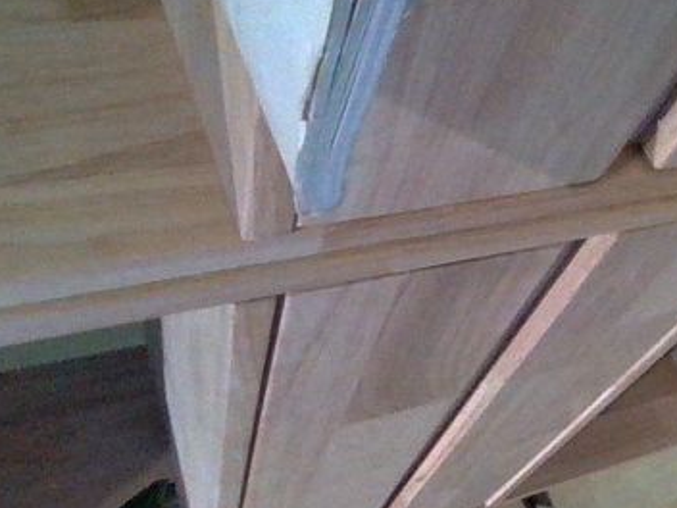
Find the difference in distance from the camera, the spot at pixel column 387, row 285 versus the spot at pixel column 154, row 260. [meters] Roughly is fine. 0.06
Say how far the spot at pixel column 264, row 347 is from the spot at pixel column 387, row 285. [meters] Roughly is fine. 0.06
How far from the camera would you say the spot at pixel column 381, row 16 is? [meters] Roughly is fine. 0.12
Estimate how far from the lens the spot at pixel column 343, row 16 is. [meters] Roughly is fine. 0.12
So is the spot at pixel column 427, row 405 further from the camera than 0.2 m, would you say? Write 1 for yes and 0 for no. 1
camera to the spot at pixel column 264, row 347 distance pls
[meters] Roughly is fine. 0.33
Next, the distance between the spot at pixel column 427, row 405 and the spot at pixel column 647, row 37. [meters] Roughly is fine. 0.29
